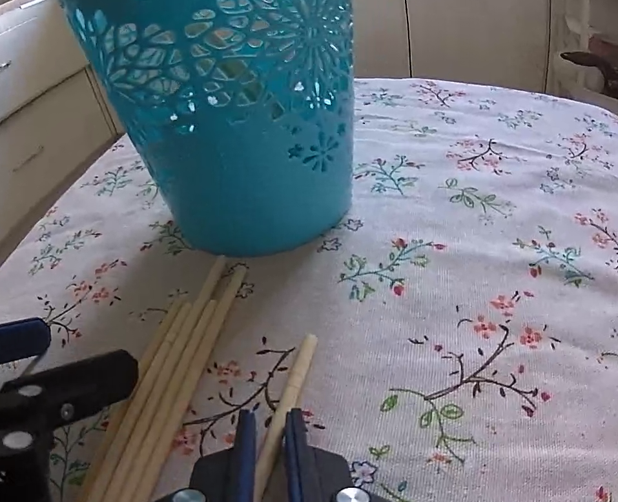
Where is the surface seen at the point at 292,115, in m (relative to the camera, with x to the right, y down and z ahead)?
(-0.005, -0.054, 0.150)

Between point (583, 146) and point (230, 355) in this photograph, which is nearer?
point (230, 355)

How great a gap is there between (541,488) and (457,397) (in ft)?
0.144

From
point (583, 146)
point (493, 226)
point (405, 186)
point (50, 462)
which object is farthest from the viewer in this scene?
point (583, 146)

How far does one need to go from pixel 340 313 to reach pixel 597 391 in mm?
109

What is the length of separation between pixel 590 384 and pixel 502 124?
0.745ft

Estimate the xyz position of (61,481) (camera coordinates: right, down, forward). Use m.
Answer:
(-0.092, 0.082, 0.107)

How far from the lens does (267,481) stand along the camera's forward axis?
0.349ft

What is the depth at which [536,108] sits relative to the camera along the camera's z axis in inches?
11.99

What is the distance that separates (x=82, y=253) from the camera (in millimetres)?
216

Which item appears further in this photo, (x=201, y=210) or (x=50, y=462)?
(x=201, y=210)

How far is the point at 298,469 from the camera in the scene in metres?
0.081

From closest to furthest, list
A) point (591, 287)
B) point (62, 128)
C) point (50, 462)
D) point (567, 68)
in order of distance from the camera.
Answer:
point (50, 462) → point (591, 287) → point (567, 68) → point (62, 128)

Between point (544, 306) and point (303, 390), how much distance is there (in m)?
0.108

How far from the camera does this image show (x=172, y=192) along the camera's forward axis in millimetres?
177

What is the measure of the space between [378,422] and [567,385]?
0.245 ft

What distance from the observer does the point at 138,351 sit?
0.154m

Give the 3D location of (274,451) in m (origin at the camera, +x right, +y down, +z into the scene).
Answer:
(-0.010, 0.063, 0.114)

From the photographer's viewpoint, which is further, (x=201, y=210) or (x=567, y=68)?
(x=567, y=68)

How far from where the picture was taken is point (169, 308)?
172 millimetres

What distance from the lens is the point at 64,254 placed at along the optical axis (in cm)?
21.8

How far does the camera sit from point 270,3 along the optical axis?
11.7 centimetres
